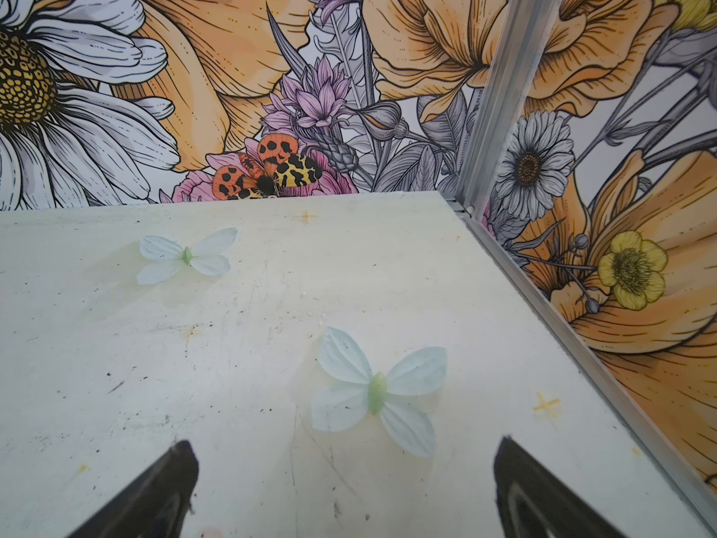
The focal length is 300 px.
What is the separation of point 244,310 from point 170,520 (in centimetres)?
19.6

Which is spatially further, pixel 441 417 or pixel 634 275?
pixel 634 275

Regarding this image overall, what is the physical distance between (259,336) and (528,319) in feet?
0.78

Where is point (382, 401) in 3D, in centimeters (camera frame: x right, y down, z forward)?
(1.6, 8.8, 21.2)

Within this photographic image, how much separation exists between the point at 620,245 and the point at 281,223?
0.34 meters

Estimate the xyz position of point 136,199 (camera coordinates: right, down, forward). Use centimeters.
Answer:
(-30.3, -8.8, 40.1)

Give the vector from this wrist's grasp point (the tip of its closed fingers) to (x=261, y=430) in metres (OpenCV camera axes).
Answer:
(-0.058, 0.045, 0.099)

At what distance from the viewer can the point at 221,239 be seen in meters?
0.33

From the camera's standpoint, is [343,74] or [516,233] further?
[516,233]

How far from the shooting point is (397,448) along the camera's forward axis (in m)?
0.19

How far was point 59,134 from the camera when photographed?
341 mm

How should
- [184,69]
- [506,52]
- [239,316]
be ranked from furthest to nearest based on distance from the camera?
[506,52] > [184,69] > [239,316]

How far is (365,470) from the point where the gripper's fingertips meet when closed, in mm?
107

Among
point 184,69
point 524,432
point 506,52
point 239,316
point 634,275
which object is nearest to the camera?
point 524,432

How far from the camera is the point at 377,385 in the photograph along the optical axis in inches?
8.67

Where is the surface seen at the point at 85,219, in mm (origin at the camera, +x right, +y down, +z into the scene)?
(-325, -56, 346)

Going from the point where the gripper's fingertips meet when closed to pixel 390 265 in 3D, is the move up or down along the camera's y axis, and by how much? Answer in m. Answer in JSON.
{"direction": "up", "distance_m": 0.057}

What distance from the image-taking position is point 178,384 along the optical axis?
0.21 m

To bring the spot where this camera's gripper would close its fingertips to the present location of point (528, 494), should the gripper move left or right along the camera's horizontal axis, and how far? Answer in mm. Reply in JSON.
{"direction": "right", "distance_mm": 47}

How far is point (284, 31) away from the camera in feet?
1.09

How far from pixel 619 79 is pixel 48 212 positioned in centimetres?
61.9

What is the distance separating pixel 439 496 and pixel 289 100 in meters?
0.40

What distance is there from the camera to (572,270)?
337 mm

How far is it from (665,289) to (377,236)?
0.25 meters

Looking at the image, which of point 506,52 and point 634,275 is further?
point 506,52

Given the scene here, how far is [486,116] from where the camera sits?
0.41 m

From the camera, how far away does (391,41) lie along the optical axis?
35.7cm
